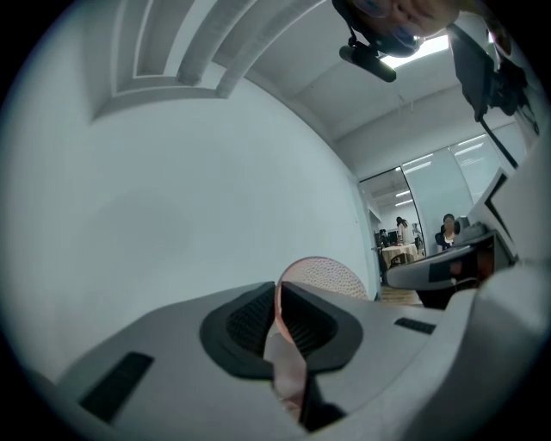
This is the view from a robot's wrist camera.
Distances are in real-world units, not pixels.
Q: distance between the spot at (225, 166) and the spot at (356, 134)?
277.9 cm

Out of the spot at (356, 134) and the spot at (207, 226), which is closer in?
the spot at (207, 226)

ok so the spot at (179, 251) and the spot at (225, 166), which one is further away from the camera in this shot
the spot at (225, 166)

For this image, is the spot at (281, 253) less than 100 cm away from the camera? Answer yes or no.
yes

